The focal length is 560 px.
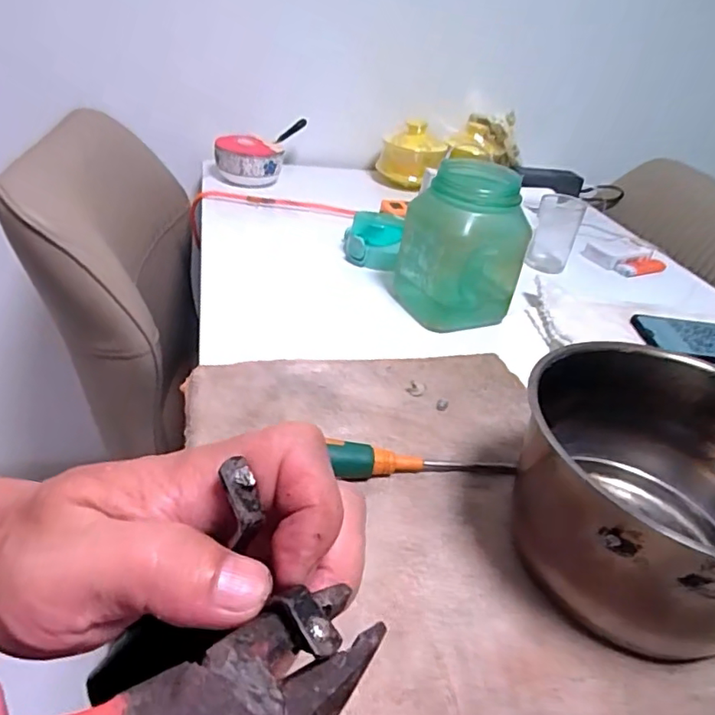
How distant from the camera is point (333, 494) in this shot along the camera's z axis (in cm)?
17.0

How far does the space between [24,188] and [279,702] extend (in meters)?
0.548

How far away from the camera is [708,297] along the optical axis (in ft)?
2.404

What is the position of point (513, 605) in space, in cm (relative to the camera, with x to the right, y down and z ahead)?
(9.1, 14.5, 32.8)

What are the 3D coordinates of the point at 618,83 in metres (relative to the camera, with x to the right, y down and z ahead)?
(0.422, -0.442, 0.905)

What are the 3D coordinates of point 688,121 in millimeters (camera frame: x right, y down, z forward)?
(582, -415, 986)

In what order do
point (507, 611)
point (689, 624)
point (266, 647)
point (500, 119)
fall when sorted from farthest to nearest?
point (500, 119) → point (507, 611) → point (689, 624) → point (266, 647)

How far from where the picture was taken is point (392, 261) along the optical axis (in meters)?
0.665

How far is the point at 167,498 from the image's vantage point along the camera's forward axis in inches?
6.60

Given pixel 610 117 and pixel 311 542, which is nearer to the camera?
pixel 311 542

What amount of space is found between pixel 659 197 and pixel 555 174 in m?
0.204

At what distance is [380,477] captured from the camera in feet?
1.297

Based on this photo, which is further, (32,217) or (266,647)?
(32,217)

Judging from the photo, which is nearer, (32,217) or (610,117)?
(32,217)

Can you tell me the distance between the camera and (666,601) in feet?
0.897

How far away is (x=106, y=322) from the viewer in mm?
565

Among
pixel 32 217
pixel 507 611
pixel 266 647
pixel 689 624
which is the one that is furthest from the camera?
pixel 32 217

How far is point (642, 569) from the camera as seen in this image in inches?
10.58

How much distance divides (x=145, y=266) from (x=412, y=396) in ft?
1.900

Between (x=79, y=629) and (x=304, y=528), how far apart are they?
66mm

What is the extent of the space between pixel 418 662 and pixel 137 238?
0.750 m

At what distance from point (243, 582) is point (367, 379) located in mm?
336

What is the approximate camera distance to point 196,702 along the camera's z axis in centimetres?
13.1
